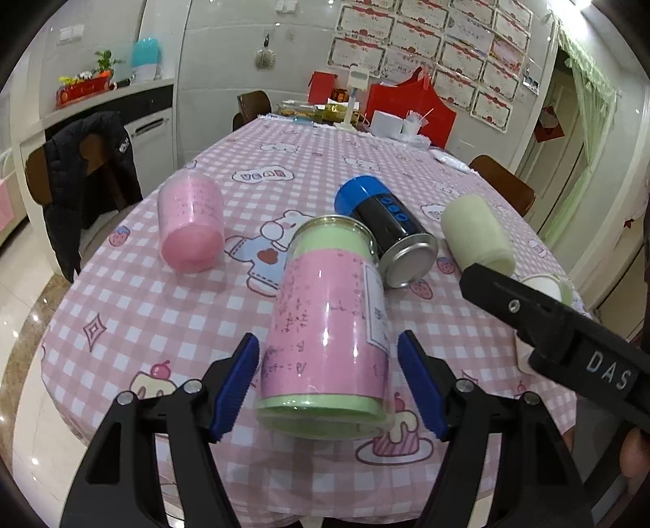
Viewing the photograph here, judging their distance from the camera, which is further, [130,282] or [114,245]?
[114,245]

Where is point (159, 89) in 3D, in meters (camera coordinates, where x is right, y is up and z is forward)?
(-0.875, 0.953, 0.826)

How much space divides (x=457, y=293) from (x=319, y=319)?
0.201 meters

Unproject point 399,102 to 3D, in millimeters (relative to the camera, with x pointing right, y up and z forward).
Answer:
(326, 753, 897)

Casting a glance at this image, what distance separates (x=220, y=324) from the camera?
168 millimetres

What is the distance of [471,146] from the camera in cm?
116.9

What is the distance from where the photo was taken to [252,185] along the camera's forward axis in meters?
0.325

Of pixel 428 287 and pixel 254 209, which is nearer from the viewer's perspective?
pixel 428 287

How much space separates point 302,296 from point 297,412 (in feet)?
0.187

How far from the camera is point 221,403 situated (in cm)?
6.9

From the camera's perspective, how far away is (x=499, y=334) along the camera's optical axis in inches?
8.51

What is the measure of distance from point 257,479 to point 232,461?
0.018 m

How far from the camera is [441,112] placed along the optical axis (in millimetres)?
900

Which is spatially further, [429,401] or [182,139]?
[182,139]

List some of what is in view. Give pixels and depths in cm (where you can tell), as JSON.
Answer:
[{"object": "pink-and-green jar", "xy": [328, 325], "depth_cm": 10.9}, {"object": "cream cup", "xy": [475, 234], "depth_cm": 23.9}, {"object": "pink cup", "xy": [191, 223], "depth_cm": 16.4}, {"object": "black jacket", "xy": [85, 179]}]

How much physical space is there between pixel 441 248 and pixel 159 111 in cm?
146.4

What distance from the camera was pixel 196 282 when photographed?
0.189 metres

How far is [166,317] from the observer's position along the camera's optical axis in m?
0.159
